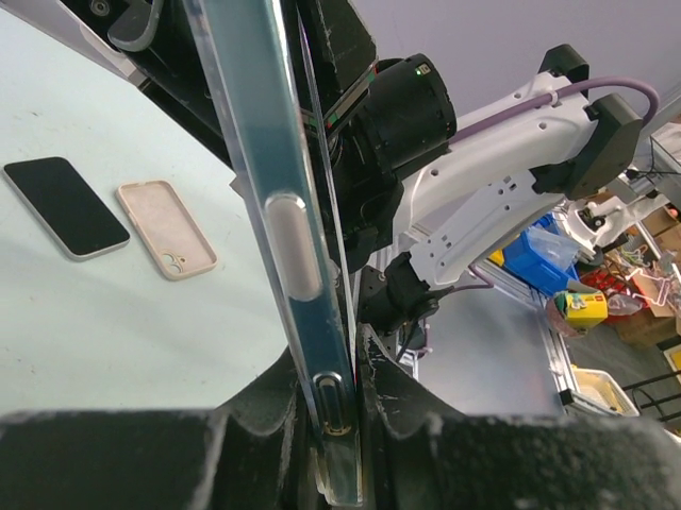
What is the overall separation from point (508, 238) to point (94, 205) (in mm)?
497

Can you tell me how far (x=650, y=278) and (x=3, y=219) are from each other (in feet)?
13.759

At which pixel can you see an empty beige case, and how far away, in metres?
(165,228), 0.543 metres

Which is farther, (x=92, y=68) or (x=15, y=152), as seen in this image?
(x=92, y=68)

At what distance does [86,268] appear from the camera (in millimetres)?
458

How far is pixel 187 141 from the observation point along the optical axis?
67.0 centimetres

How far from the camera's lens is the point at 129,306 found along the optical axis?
0.460m

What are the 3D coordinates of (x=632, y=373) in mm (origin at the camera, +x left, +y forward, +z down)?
(-2237, 3189, 897)

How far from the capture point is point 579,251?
111.6 centimetres

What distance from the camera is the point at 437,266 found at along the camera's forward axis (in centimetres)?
53.0

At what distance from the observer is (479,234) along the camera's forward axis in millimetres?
475

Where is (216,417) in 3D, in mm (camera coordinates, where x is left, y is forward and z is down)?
(10, 34, 13)

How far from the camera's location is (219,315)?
52.0cm

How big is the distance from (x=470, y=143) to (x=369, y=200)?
108 mm

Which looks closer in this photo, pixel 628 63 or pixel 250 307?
pixel 250 307

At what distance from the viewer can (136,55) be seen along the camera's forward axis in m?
0.154

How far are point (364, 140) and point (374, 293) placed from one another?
1.452ft

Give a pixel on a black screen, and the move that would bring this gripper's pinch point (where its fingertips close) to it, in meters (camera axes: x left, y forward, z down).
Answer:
(67, 207), offset (0.321, 0.330, -0.076)

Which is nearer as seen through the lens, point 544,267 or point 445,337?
point 445,337
